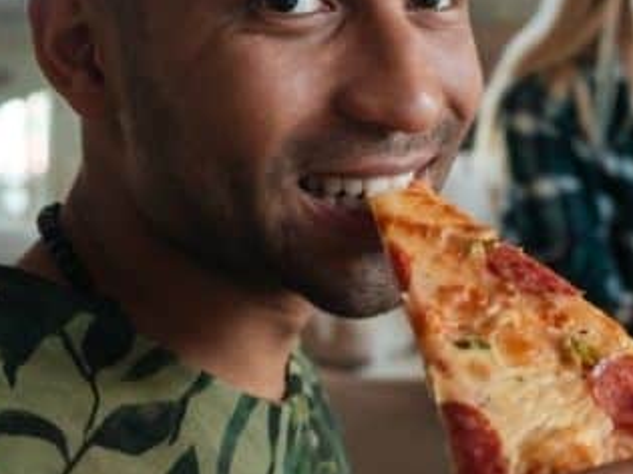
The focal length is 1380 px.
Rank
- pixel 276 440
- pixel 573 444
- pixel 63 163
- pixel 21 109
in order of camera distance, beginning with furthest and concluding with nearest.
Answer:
pixel 21 109, pixel 63 163, pixel 276 440, pixel 573 444

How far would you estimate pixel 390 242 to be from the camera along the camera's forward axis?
24.6 inches

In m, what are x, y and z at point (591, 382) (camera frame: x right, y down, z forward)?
(0.12, 0.07, 0.62)

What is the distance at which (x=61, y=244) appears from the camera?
69 centimetres

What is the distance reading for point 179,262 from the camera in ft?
2.22

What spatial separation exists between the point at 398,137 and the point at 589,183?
1597mm

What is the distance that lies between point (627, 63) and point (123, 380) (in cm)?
171

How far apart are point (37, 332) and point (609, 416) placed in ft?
0.83

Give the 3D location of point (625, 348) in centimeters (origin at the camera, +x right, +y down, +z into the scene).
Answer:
(14, 5, 64)

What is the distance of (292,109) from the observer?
0.63 meters

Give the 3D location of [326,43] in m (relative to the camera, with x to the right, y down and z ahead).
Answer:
(0.00, -0.09, 0.63)

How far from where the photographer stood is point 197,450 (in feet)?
2.08

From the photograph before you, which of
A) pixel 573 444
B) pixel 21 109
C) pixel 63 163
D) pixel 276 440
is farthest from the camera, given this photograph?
pixel 21 109

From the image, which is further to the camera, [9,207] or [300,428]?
[9,207]

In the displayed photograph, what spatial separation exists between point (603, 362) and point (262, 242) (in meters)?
0.17

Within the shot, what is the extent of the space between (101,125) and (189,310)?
0.10m

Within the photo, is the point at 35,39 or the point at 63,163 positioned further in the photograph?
the point at 63,163

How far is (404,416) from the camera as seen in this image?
2351mm

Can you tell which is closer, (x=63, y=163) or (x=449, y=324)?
(x=449, y=324)

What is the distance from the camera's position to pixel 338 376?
95.9 inches

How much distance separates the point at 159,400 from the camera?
2.07ft

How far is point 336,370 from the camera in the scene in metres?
2.47

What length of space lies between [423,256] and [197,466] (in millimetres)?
137
